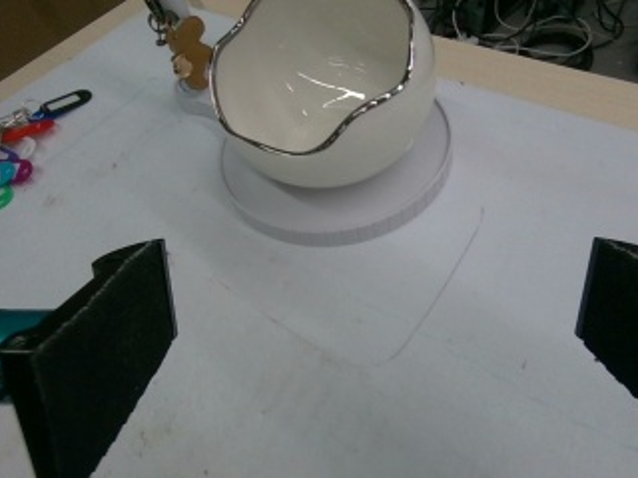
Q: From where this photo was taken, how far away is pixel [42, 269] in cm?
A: approximately 31cm
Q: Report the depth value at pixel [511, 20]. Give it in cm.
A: approximately 143cm
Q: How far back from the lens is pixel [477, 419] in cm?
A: approximately 21cm
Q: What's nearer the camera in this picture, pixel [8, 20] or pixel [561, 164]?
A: pixel [561, 164]
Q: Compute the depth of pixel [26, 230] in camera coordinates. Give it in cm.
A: approximately 33cm
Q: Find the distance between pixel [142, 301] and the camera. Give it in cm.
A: approximately 8cm
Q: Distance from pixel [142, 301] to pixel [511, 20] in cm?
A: approximately 168cm
